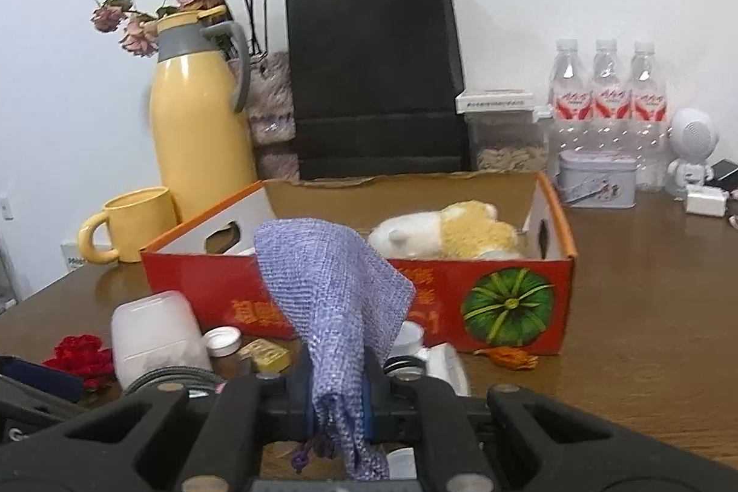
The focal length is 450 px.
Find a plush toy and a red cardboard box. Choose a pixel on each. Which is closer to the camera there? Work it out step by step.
Plush toy: at (467, 230), depth ≈ 35.8 cm
Red cardboard box: at (473, 306), depth ≈ 26.9 cm
Comparison: 26.9 < 35.8
Closer: red cardboard box
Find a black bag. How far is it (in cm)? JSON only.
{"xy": [376, 60], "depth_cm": 59.2}
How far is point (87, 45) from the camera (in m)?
0.920
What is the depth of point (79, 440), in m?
0.060
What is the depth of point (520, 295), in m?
0.256
